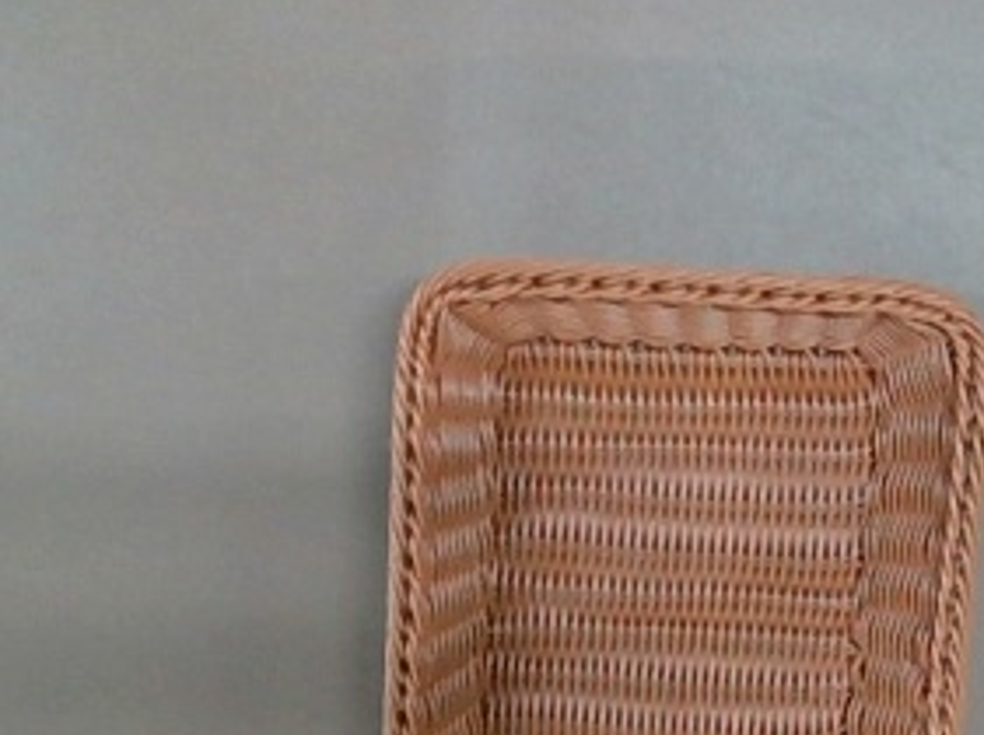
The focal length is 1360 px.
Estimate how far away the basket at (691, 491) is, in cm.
56.8
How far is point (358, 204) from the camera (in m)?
0.599
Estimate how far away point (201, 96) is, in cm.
59.2
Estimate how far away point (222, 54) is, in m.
0.589
